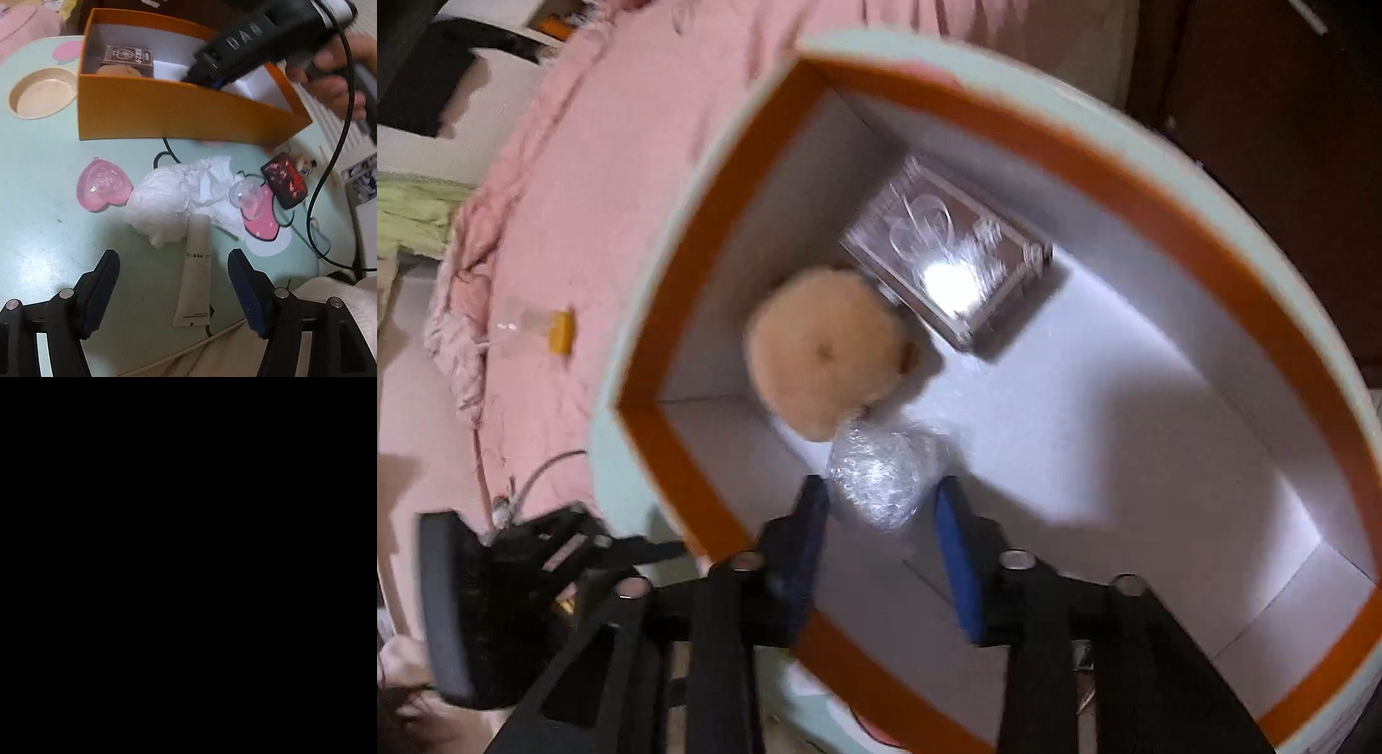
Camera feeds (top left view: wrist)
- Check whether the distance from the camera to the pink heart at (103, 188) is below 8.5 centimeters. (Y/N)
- N
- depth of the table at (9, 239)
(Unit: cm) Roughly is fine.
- about 9 centimeters
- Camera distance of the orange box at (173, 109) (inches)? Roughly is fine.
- about 6 inches
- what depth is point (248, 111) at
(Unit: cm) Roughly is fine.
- about 16 centimeters
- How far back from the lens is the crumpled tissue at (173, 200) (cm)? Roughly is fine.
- about 15 centimeters
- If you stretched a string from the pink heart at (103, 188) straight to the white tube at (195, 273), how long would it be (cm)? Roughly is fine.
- about 9 centimeters
